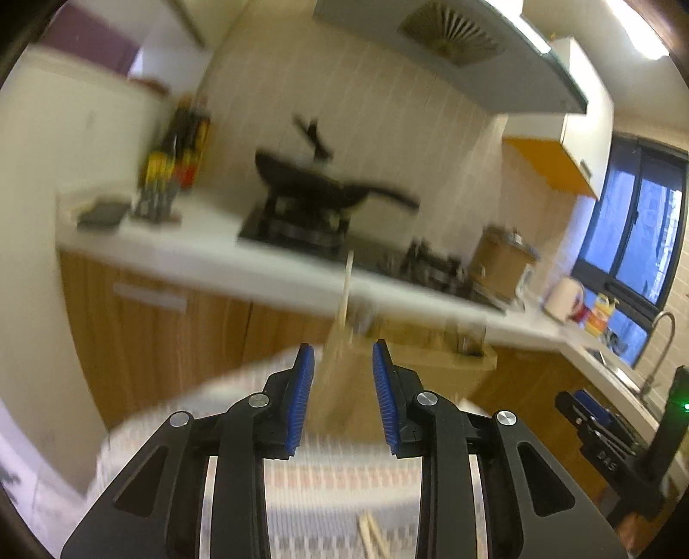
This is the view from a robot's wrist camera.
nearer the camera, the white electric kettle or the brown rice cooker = brown rice cooker
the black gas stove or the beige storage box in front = beige storage box
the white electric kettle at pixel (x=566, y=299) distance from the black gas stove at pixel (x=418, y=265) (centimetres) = 96.6
